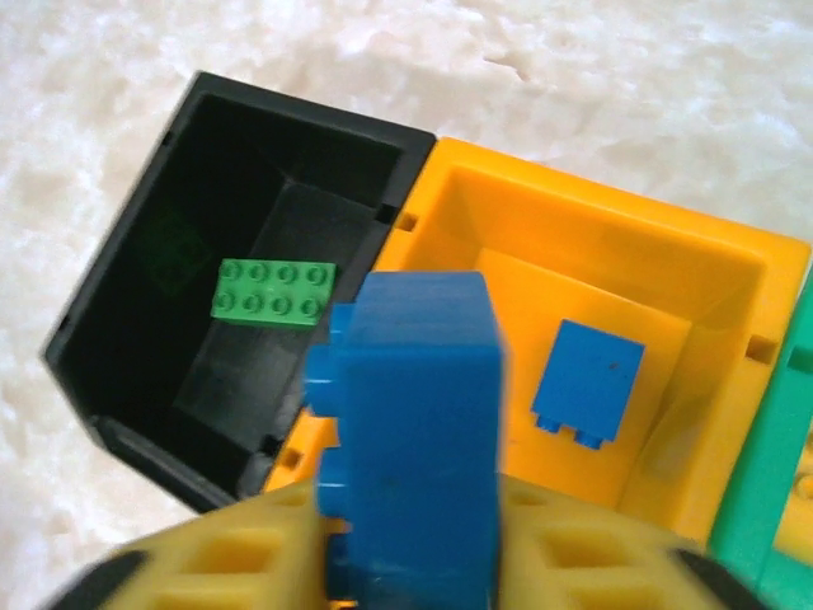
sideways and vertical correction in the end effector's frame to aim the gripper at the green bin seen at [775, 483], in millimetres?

right 94 mm / down 23 mm

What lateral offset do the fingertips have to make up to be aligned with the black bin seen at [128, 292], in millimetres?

left 124 mm

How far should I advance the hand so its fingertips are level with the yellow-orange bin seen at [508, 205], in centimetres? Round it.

approximately 11 cm

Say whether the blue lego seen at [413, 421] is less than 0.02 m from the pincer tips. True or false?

false

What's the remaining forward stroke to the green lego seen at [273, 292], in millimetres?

approximately 159 mm

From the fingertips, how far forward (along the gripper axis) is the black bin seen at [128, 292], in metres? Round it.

approximately 0.14 m

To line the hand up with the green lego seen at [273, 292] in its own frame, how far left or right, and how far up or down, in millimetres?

left 66 mm / down 28 mm

